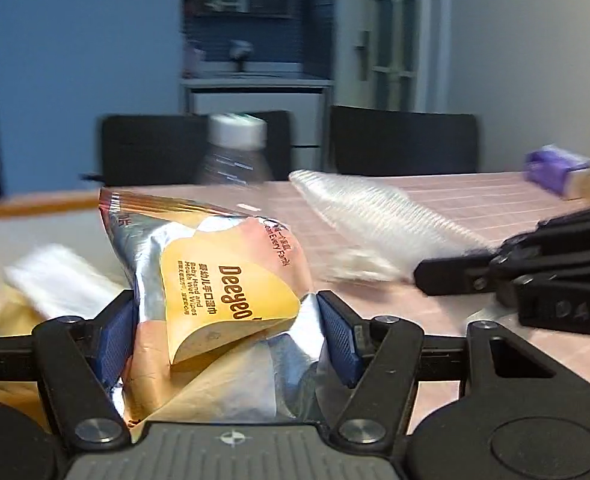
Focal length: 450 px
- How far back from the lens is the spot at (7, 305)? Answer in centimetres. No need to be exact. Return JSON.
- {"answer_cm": 30}
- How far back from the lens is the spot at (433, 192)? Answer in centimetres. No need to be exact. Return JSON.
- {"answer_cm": 88}
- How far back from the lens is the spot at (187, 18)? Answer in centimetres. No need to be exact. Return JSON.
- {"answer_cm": 230}
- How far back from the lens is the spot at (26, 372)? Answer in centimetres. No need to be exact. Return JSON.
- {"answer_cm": 8}
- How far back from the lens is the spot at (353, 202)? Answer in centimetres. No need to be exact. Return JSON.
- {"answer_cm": 22}
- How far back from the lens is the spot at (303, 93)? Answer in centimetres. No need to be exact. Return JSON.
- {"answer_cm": 218}
